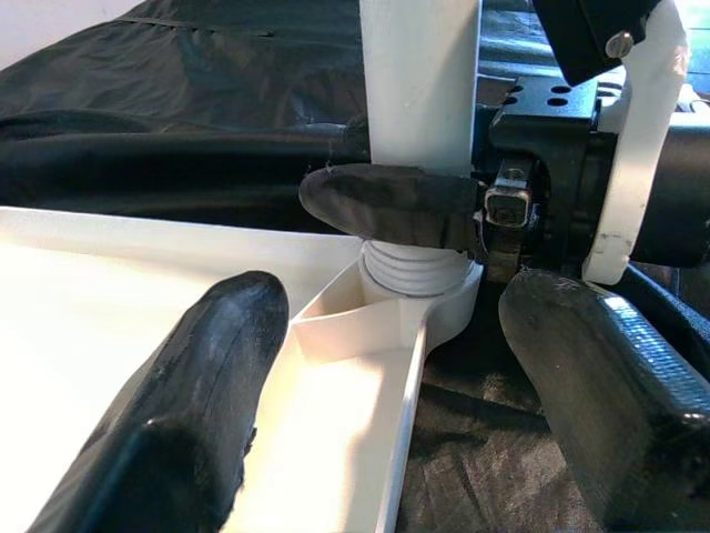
the spot at pixel (x=297, y=247) camera depth (inches) ... 8.2
the spot at pixel (x=445, y=243) z distance from camera (inches) ... 5.7
the spot at pixel (x=58, y=279) depth from viewpoint (inches) ... 8.9
the spot at pixel (x=75, y=230) depth (from camera) (inches) ... 9.0
measured depth of the spot at pixel (x=314, y=197) (inches) ... 6.1
estimated depth of the spot at pixel (x=252, y=107) (inches) ... 13.6
the spot at pixel (x=416, y=154) depth (inches) ... 5.6
